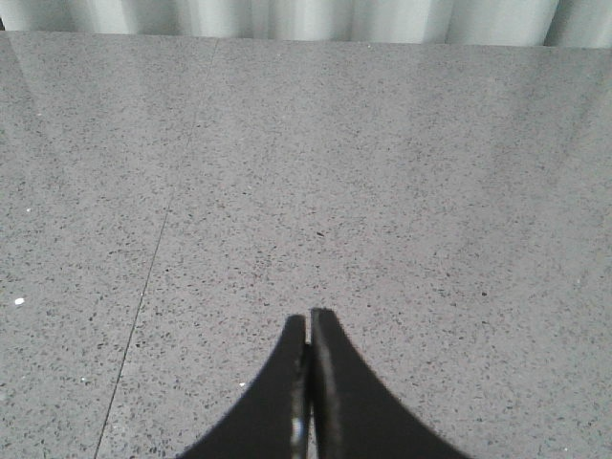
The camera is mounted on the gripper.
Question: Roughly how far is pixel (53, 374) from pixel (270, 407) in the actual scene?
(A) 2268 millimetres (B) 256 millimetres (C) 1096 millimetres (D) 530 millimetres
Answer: (B)

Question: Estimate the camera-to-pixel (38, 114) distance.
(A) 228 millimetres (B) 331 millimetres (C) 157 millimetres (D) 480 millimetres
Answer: (D)

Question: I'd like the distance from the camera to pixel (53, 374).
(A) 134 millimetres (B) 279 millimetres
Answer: (B)

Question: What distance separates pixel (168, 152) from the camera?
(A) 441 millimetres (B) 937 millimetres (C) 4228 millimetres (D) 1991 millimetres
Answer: (A)

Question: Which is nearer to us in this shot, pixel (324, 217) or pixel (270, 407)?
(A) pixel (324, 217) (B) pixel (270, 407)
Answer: (B)

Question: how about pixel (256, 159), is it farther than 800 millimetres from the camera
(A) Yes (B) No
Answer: (B)

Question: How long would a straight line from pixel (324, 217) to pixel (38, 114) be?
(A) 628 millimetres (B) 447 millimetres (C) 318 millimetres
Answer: (C)

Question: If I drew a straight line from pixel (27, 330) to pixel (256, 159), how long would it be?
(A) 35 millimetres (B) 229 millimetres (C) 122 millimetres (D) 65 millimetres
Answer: (B)

